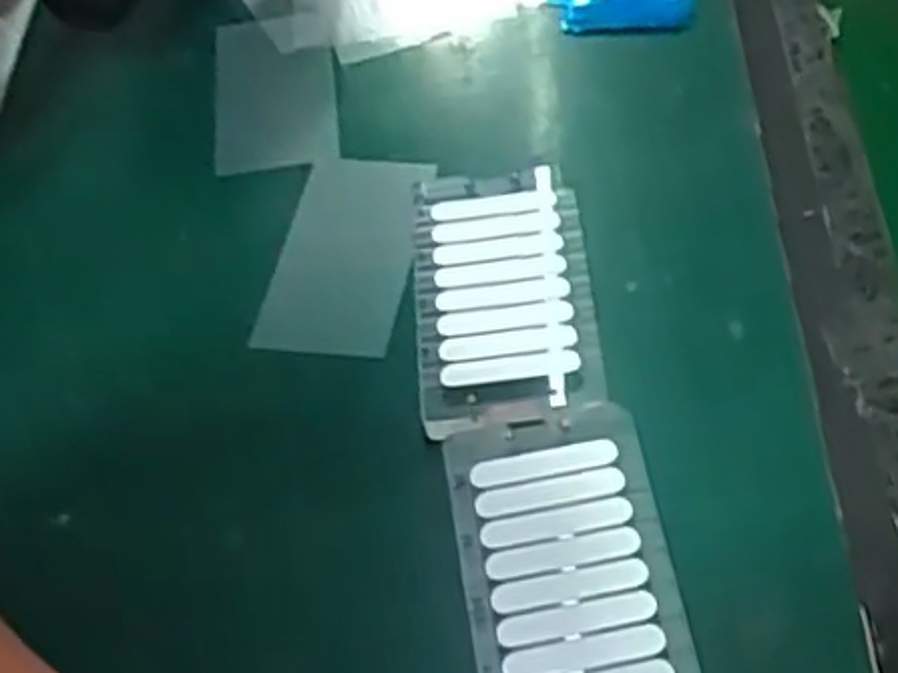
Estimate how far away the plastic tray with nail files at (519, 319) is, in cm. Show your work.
Edge pixels: (512, 172), (512, 422)
Real size ≈ 9.6 cm
Size in the image = 422 - 172 = 250 px
Focal length ≈ 1150 px
Depth = focal length * real size / size in the image = 1150 * 9.6 / 250 = 44.2 cm
